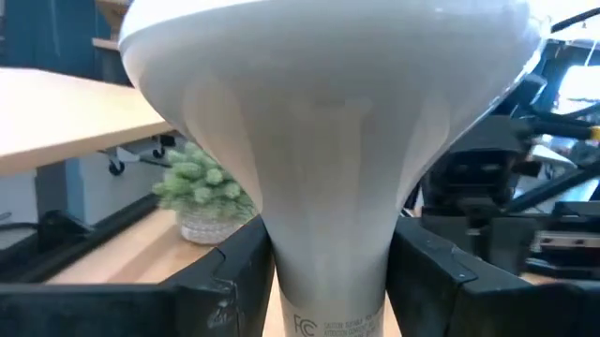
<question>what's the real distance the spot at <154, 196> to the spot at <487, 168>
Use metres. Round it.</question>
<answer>0.52</answer>
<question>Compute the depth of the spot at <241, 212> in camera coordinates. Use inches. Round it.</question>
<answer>17</answer>
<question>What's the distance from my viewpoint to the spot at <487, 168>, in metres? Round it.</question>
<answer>0.22</answer>
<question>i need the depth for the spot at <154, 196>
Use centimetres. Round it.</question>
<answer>54</answer>
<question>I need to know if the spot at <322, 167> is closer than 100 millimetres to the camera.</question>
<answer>yes</answer>
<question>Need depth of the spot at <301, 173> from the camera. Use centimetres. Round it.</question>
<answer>7</answer>
